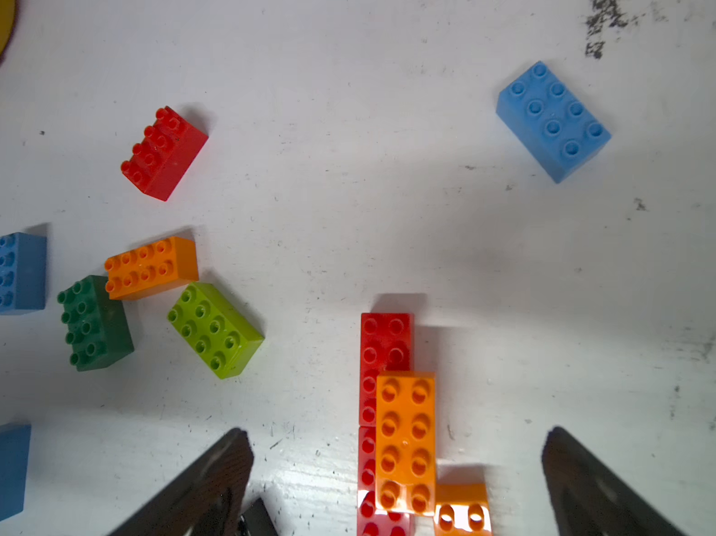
### Quick one: depth of the orange lego brick seen at <158, 268>? Tell me briefly.
Roughly 226 millimetres.

### For alignment with the lime brick seen at <215, 330>, is a left correction of the hand required? Answer yes or no.
yes

### The orange lego brick seen at <158, 268> is on the left or the right of the end effector? Tell me briefly.
Confirmed: left.

### How far in front of the tool tip does the lime brick seen at <215, 330> sit along the approach axis, ignoring sideways offset? Tell me briefly.
Approx. 109 millimetres.

